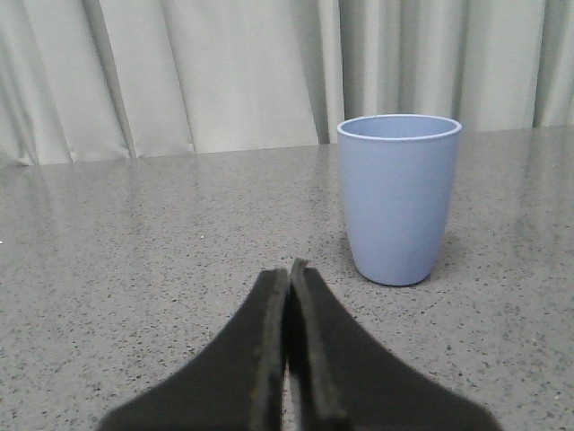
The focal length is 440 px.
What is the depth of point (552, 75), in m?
0.700
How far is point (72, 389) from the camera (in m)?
0.225
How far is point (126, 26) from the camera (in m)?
0.599
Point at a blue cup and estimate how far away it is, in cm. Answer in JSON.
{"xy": [397, 197], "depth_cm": 26.6}
